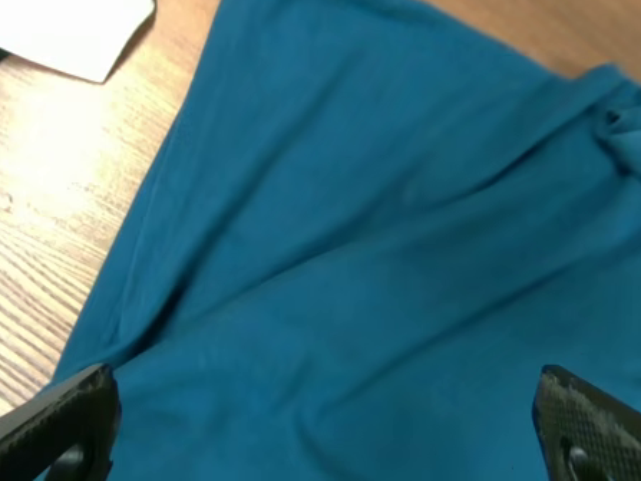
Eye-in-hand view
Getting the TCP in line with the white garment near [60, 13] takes 7 in to the left and 2 in up.
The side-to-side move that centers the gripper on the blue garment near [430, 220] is 3 in to the right.
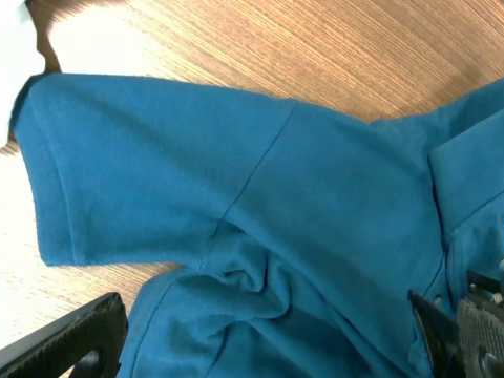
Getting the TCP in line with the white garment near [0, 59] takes 8 in to the left and 2 in up.
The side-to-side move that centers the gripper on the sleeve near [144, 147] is 4 in to the left.
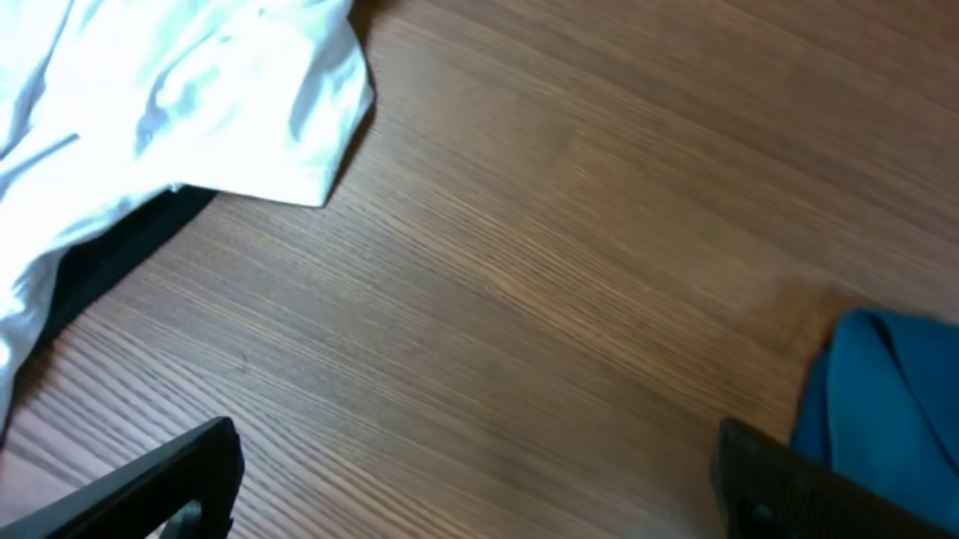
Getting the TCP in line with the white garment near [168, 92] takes 6 in to the left and 2 in up.
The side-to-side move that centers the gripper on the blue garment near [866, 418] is 8 in to the right.
